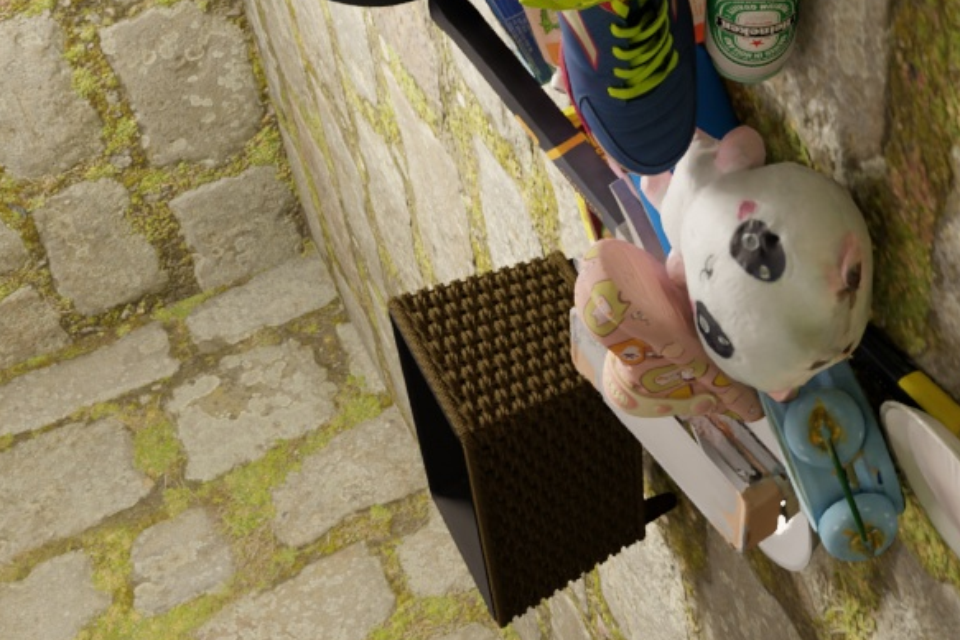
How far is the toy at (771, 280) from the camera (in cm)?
89.5
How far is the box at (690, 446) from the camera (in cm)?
107.7
